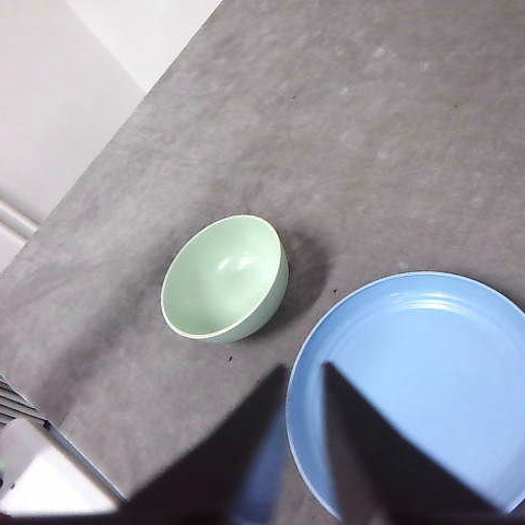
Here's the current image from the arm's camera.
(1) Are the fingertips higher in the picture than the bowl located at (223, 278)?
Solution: No.
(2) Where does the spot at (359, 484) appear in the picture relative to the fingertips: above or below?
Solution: Below.
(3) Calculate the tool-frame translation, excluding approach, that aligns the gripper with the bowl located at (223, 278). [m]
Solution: 0.086 metres to the left, then 0.139 metres down.
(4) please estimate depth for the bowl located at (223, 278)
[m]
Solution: 0.534 metres.
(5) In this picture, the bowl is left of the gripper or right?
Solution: Left.
